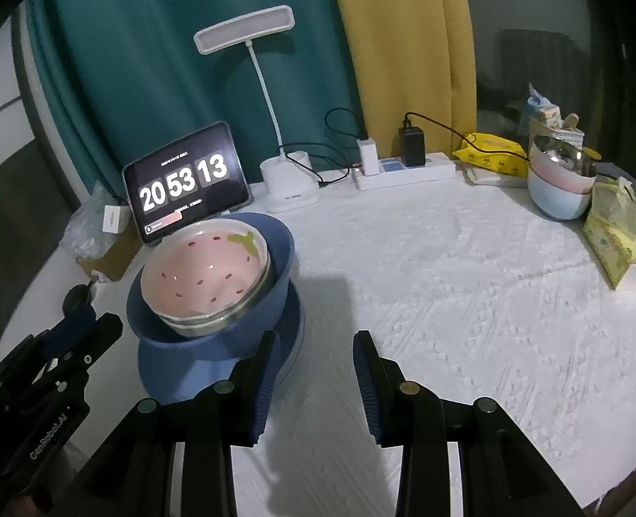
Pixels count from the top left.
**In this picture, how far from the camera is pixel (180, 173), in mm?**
447 mm

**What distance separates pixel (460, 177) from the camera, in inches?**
16 in

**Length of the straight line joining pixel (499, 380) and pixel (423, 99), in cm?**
44 cm

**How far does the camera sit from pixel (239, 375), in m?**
0.09 m

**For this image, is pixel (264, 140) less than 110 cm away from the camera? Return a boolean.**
True

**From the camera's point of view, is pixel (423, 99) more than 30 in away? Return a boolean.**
False

